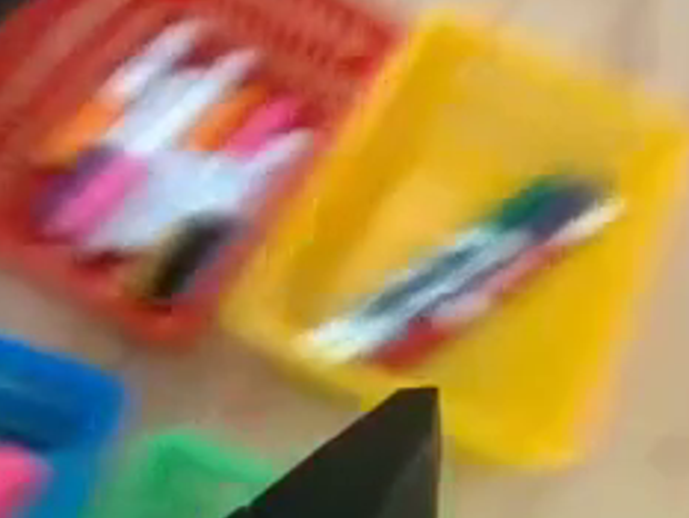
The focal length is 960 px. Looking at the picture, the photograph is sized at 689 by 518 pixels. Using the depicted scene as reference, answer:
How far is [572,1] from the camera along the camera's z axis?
1.486 ft

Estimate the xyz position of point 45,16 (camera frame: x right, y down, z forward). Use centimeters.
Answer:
(-10.3, -8.5, 36.0)

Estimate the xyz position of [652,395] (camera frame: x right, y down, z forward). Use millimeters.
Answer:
(118, 52, 355)

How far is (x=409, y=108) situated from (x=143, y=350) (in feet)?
0.44

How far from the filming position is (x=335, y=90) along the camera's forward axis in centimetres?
38.5

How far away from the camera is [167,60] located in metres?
0.40

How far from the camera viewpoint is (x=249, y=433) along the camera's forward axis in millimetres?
340

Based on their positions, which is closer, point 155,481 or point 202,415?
point 155,481

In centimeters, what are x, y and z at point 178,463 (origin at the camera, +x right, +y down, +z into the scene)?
(-4.6, 5.9, 28.6)

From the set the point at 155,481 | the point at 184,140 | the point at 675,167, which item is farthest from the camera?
the point at 184,140

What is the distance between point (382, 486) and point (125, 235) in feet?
0.95

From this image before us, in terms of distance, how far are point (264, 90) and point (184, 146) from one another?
0.139 ft

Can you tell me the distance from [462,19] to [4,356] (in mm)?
198

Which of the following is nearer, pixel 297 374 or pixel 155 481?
pixel 155 481

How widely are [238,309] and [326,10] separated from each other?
13.7cm

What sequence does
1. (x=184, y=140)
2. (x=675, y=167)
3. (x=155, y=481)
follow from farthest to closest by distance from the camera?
(x=184, y=140)
(x=675, y=167)
(x=155, y=481)

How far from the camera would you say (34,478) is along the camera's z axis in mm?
298

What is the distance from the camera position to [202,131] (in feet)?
1.25

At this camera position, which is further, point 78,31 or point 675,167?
point 78,31

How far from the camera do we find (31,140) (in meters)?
0.37

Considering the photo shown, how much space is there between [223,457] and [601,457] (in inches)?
5.61

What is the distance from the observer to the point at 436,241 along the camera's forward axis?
14.87 inches

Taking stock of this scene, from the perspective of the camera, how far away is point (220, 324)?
357 millimetres
